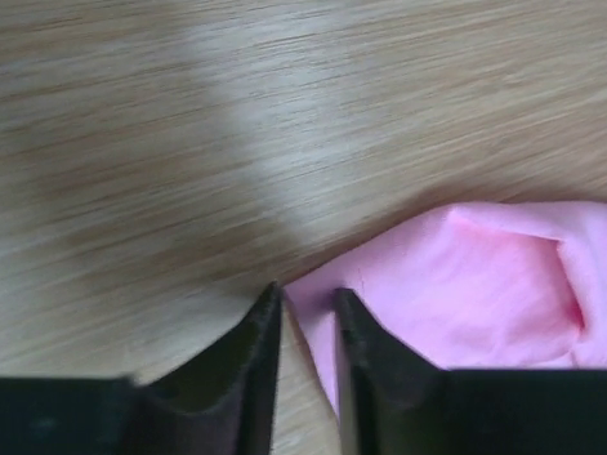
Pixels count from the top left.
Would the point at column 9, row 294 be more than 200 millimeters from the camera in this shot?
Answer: Nope
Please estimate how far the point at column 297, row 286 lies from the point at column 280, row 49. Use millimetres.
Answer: 69
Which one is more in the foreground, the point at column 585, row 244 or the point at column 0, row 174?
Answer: point at column 0, row 174
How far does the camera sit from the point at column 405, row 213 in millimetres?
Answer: 162
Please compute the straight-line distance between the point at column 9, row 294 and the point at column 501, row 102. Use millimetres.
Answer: 148
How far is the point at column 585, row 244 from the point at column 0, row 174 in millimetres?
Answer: 191
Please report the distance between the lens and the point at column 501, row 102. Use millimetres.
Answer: 159
